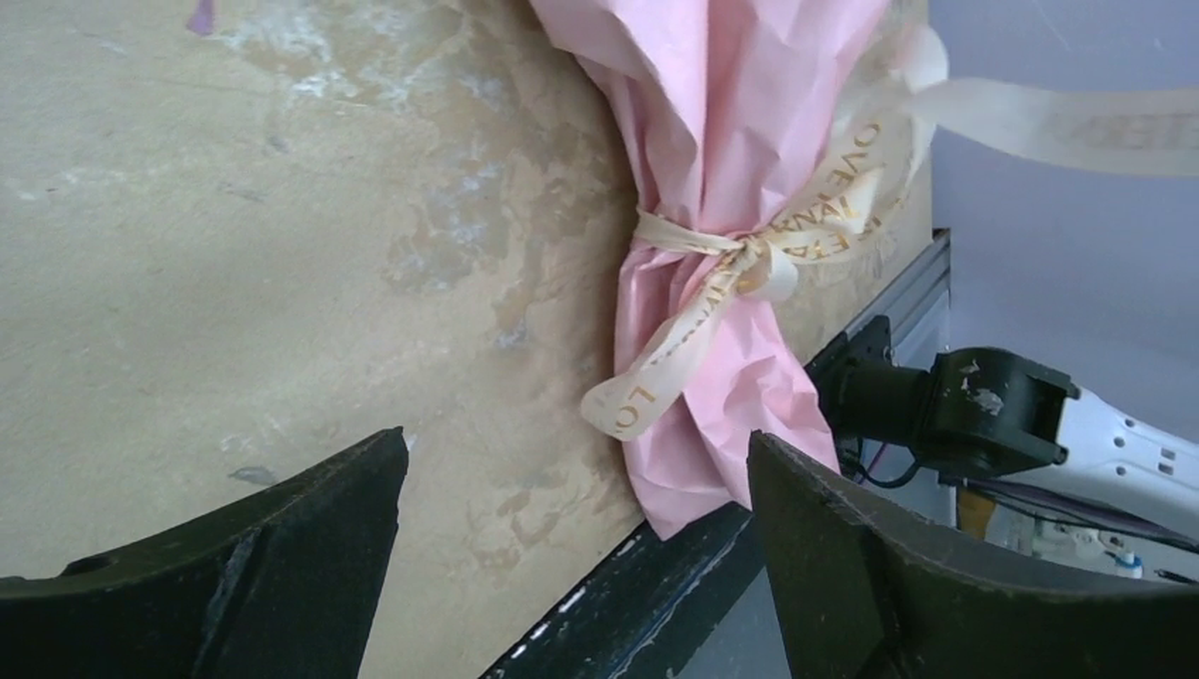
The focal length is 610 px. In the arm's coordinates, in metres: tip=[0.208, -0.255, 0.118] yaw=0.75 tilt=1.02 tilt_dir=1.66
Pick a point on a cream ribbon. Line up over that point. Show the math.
Cream ribbon: at (822, 229)
Where the gripper would land: (375, 386)
Offset right in the image ≈ 0.154 m
Offset up in the image ≈ 0.063 m
Image right, in the arm's axes = (cos(yaw), sin(yaw)) = (cos(0.75), sin(0.75)) = (0.732, 0.682)
Image up, in the arm's axes = (-sin(yaw), cos(yaw)) = (-0.682, 0.732)
Move = offset right * image right + offset up * image up = 0.154 * (0.732, 0.682) + 0.063 * (-0.682, 0.732) = (0.070, 0.151) m
Target = tip + move = (0.208, -0.255) + (0.070, 0.151) = (0.278, -0.104) m
Length of the move = sqrt(0.070^2 + 0.151^2) = 0.166 m
Lined up to begin with (within 0.02 m)? 0.166 >= 0.02, so no
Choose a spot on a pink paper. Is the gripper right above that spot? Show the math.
Pink paper: at (717, 71)
Where the gripper would land: (375, 386)
Offset right in the image ≈ 0.100 m
Offset up in the image ≈ 0.119 m
Image right, in the arm's axes = (cos(yaw), sin(yaw)) = (cos(0.75), sin(0.75)) = (0.732, 0.682)
Image up, in the arm's axes = (-sin(yaw), cos(yaw)) = (-0.682, 0.732)
Move = offset right * image right + offset up * image up = 0.100 * (0.732, 0.682) + 0.119 * (-0.682, 0.732) = (-0.008, 0.155) m
Target = tip + move = (0.208, -0.255) + (-0.008, 0.155) = (0.200, -0.100) m
Length of the move = sqrt((-0.008)^2 + 0.155^2) = 0.155 m
Lined up (within 0.02 m)? 0.155 >= 0.02, so no
